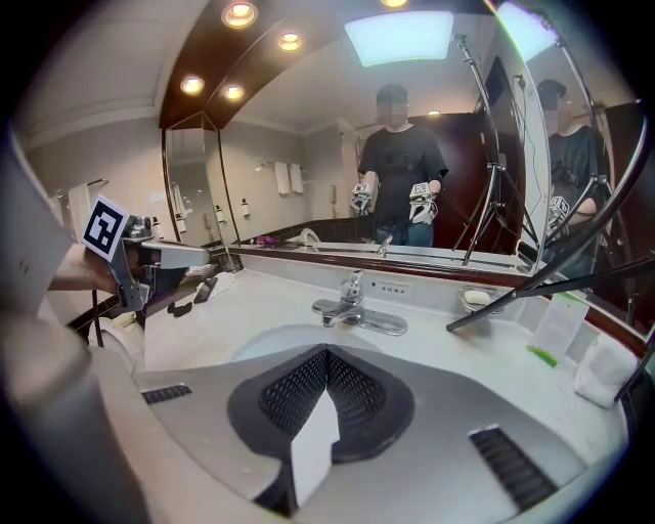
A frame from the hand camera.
What distance separates the point at (345, 225) from the camera in feet?
6.4 feet
the depth at the point at (230, 185) in feet?
3.9 feet
I need to know: is the point at (215, 164) nearer the camera than the point at (392, 333) is? Write 1 for yes and 0 for no.
0
Between the point at (339, 229) and the point at (230, 185), what's the distance in feet?
4.4 feet
Find the depth of the point at (304, 161). (in feet)
5.9 feet
Estimate the camera's range to the point at (339, 229). (in feet)
6.6 feet
The point at (345, 225) and the point at (304, 161): distance in feet?
3.4 feet
What's the camera's distance to the point at (227, 215) in feet?
4.1 feet
